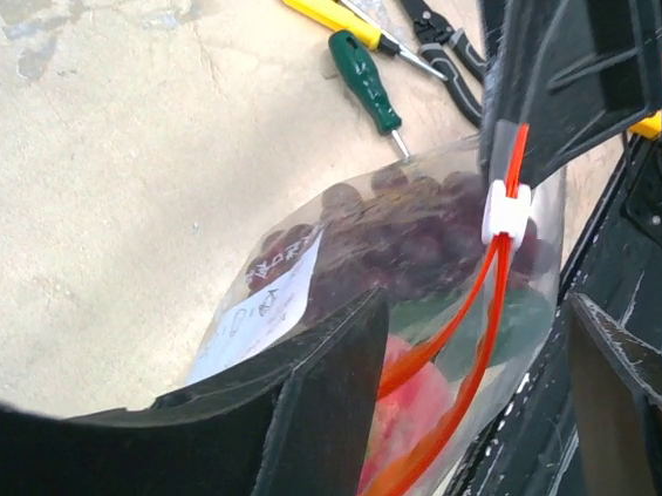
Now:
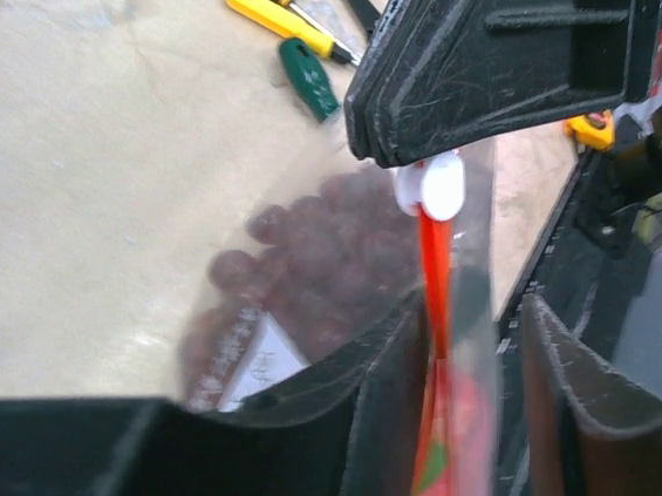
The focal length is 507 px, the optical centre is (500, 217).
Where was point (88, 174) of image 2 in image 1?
[159, 163]
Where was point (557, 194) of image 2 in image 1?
[604, 183]
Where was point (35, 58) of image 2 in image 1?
[114, 57]
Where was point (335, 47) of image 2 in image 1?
[383, 39]
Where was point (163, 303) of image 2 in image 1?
[225, 284]
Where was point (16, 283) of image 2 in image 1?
[99, 263]
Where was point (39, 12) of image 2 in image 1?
[117, 14]
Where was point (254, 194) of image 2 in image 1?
[309, 183]
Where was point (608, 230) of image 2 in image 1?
[657, 219]
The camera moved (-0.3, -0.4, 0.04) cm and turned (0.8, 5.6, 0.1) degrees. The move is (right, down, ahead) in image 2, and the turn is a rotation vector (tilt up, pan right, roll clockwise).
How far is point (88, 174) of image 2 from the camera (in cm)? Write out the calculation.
In image 1: (159, 163)
Lens distortion: too large to triangulate
Depth ~ 29.8 cm
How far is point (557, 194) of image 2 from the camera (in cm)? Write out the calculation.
In image 1: (604, 183)
Lens distortion: small
Corrected for the turn = (604, 183) rotated by (-0.8, -5.6, -0.1) degrees = (553, 190)
Disparity in x = 553 - 557 = -4 px, too small to triangulate
Depth ~ 52.8 cm
